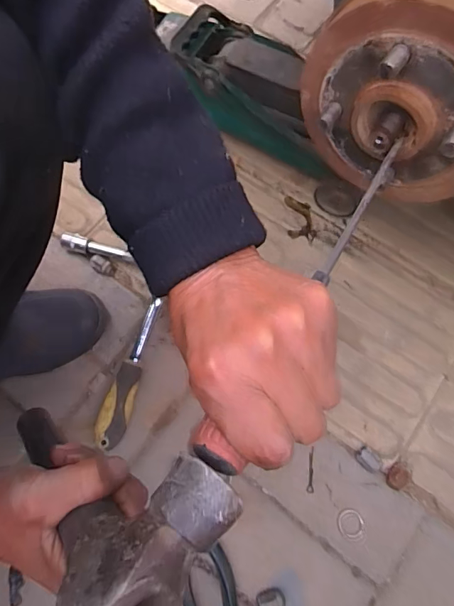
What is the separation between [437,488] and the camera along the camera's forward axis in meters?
0.502

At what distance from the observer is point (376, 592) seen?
0.467m

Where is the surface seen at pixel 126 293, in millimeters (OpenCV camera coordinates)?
(-137, -13, 590)

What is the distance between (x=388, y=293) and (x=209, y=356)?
0.465 metres

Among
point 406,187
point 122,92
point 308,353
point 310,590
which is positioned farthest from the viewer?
point 310,590

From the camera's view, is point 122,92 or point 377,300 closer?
point 122,92

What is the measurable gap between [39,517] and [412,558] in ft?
1.424

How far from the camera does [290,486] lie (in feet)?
1.650

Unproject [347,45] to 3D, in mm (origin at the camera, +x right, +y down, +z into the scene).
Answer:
(87, -187, 323)

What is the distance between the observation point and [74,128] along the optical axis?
0.237 metres

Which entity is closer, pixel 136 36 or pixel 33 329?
pixel 136 36

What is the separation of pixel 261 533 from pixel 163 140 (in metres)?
0.433

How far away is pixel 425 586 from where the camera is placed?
1.539 feet

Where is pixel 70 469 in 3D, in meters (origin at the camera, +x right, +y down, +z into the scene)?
(-0.085, 0.091, 0.231)

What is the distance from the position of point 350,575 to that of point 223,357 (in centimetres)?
41.4

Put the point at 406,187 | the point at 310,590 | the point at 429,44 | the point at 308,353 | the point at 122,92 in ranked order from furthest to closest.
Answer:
the point at 310,590 → the point at 406,187 → the point at 429,44 → the point at 122,92 → the point at 308,353

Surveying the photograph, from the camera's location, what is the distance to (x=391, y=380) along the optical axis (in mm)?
548

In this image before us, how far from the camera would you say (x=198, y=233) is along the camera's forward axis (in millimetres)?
230

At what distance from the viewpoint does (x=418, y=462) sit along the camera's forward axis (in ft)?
1.676

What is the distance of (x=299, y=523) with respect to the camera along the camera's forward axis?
492 mm

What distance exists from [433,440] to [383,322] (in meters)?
0.157

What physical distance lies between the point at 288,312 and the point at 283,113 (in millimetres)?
464

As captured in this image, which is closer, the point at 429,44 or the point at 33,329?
the point at 429,44
